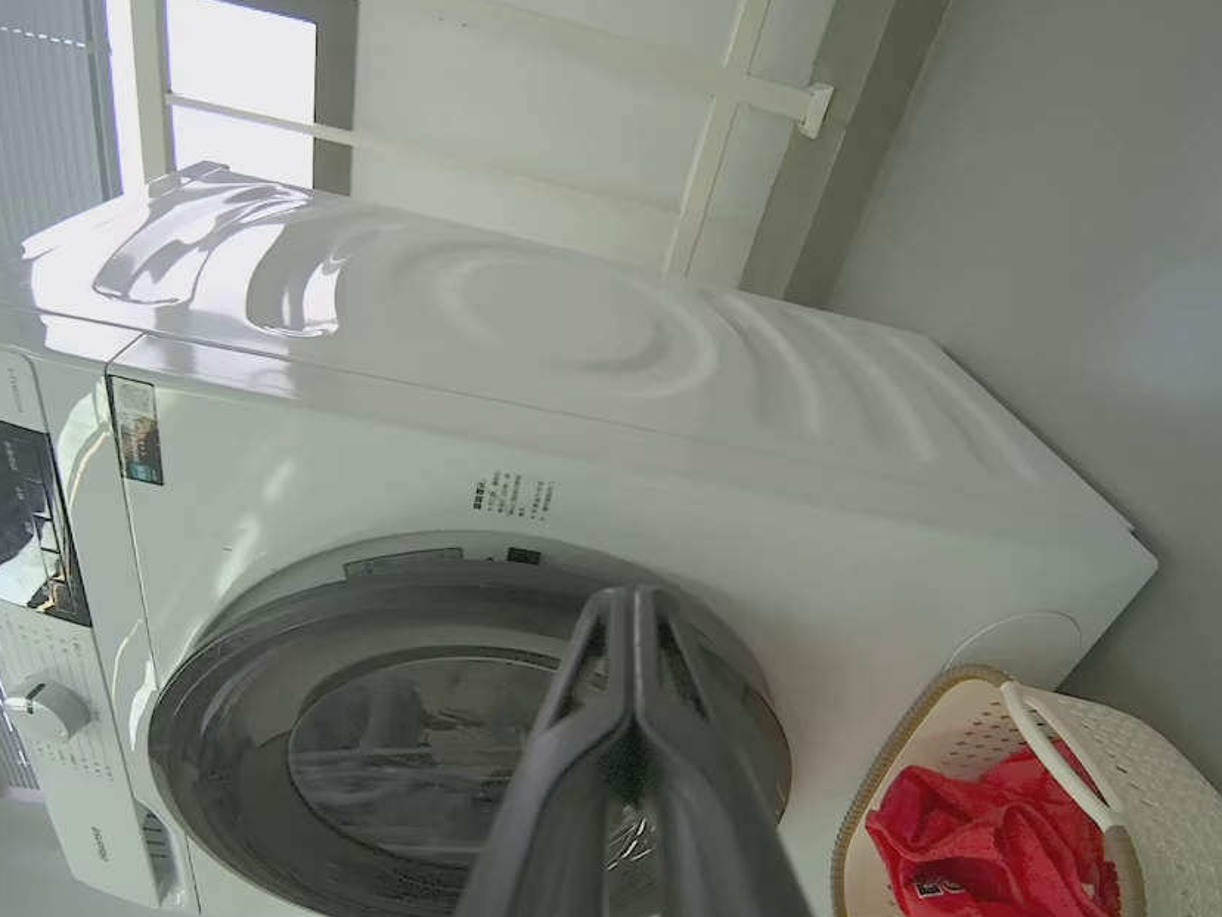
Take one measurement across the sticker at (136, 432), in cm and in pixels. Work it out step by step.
Real span: about 6.3 cm
Opposite edges: (130, 380), (142, 480)
Apparent span = sqrt((142 - 130)^2 + (480 - 380)^2) = 101 px
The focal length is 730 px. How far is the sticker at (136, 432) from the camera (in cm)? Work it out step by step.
Distance from the camera = focal length * real span / apparent span = 730 * 6.3 / 101 = 45.5 cm
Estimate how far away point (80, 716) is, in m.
0.555
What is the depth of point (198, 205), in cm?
65.4
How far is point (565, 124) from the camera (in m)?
1.283
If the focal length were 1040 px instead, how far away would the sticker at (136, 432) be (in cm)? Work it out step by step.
Distance from the camera = focal length * real span / apparent span = 1040 * 6.3 / 101 = 64.9 cm
